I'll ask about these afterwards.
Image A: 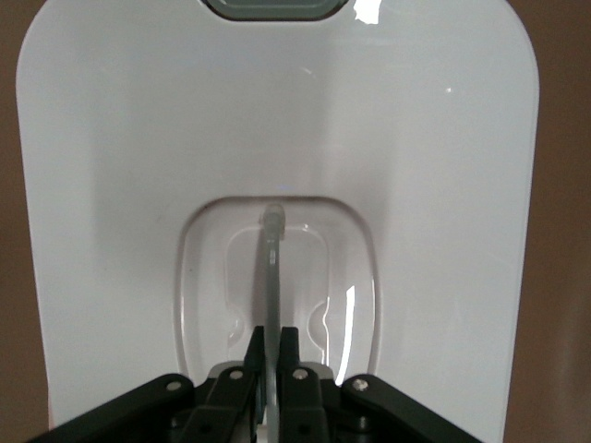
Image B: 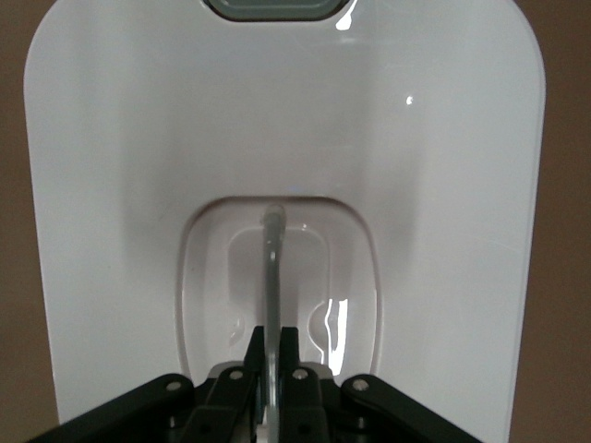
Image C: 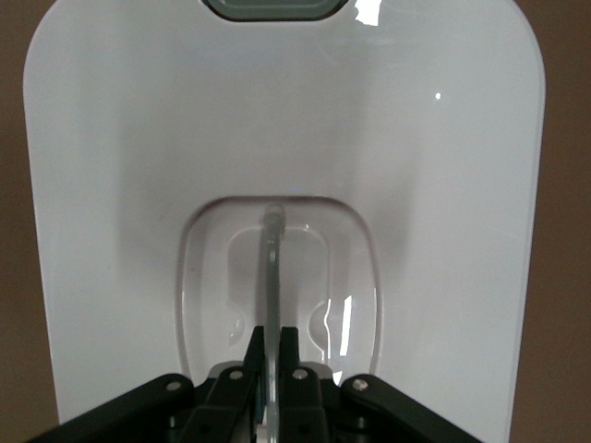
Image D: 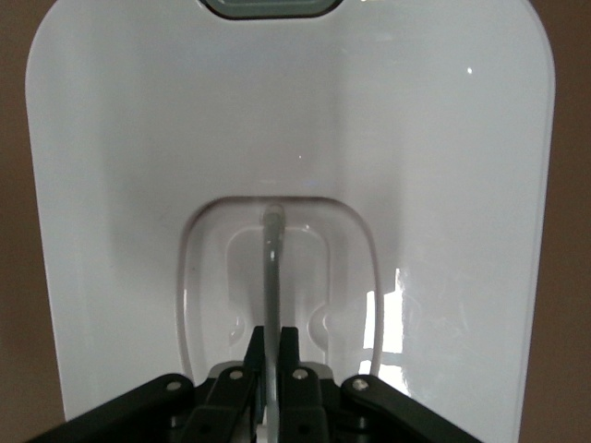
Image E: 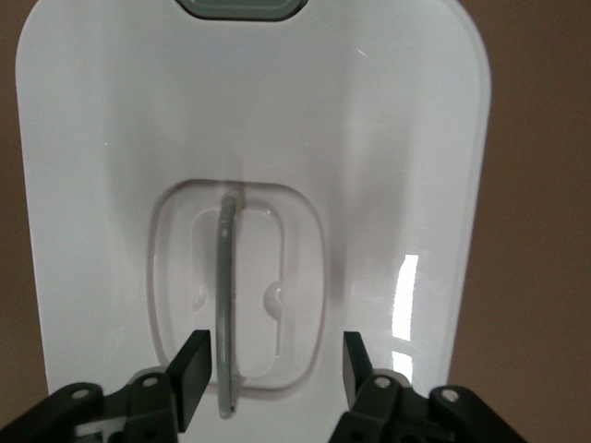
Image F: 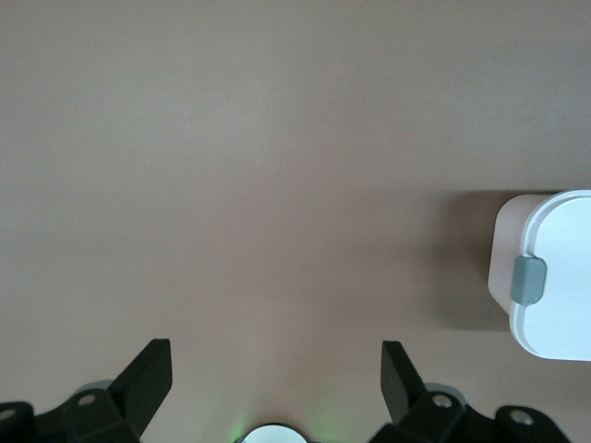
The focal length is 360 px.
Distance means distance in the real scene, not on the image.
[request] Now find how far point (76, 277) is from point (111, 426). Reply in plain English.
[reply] Taking depth into account, point (111, 426) and point (76, 277) are 69.0 centimetres apart.
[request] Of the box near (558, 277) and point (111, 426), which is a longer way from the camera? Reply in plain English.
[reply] Checking the box near (558, 277) against point (111, 426), the farther from the camera turns out to be the box near (558, 277).
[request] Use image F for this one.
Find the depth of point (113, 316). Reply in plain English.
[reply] The photo places point (113, 316) at a depth of 67.9 centimetres.
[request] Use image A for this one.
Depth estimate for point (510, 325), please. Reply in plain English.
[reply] The depth of point (510, 325) is 15.9 centimetres.
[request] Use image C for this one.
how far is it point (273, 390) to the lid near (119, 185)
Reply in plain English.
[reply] The straight-line distance between point (273, 390) and the lid near (119, 185) is 12.1 centimetres.
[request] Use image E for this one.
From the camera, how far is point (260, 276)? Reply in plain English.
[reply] Point (260, 276) has a depth from the camera of 18.9 centimetres.
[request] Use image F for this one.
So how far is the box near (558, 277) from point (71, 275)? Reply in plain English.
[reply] The direct distance between the box near (558, 277) and point (71, 275) works out to 79.2 centimetres.
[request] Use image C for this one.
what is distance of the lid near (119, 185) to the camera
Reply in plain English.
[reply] The camera depth at the lid near (119, 185) is 17.5 centimetres.
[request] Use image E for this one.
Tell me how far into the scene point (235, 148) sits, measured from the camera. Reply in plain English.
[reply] The range from the camera to point (235, 148) is 17.2 centimetres.
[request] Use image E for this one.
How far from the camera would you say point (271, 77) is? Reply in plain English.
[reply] Point (271, 77) appears at a camera distance of 16.2 centimetres.
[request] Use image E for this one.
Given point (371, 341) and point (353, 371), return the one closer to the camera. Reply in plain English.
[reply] Looking at point (371, 341) and point (353, 371), what sits nearer the lens is point (353, 371).
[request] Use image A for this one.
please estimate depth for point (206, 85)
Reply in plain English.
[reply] The range from the camera to point (206, 85) is 14.4 centimetres.
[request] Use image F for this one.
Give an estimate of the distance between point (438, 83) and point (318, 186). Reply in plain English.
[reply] Taking depth into account, point (438, 83) and point (318, 186) are 24.9 centimetres apart.
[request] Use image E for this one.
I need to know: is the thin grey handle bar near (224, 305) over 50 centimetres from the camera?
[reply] No.
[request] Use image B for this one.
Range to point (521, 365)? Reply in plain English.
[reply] Seen from the camera, point (521, 365) lies at a depth of 21.9 centimetres.
